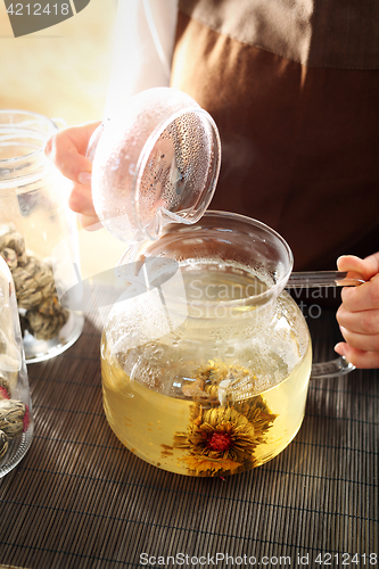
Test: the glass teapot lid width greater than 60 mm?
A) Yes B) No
A) Yes
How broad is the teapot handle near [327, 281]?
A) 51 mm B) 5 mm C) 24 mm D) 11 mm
A) 51 mm
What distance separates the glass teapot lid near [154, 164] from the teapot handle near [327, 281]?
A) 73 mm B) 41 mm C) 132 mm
C) 132 mm
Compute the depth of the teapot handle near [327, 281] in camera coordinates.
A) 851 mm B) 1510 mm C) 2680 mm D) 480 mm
D) 480 mm
